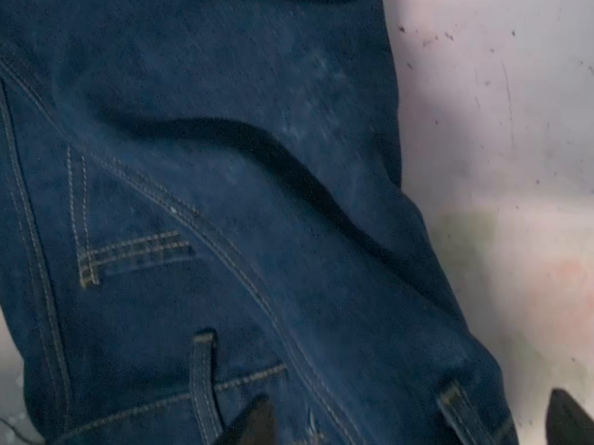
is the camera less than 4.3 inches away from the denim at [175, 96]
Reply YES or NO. NO
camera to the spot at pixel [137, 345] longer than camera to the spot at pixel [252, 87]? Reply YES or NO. YES
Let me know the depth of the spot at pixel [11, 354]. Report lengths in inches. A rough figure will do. Estimated at 12 inches.
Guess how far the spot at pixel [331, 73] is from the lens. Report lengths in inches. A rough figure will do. Depth: 7 inches.
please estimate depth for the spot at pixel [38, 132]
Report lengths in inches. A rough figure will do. Approximately 10 inches.
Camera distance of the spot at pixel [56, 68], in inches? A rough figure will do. Maybe 9 inches.
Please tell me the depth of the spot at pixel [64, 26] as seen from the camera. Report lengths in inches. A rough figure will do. It's 9 inches away.
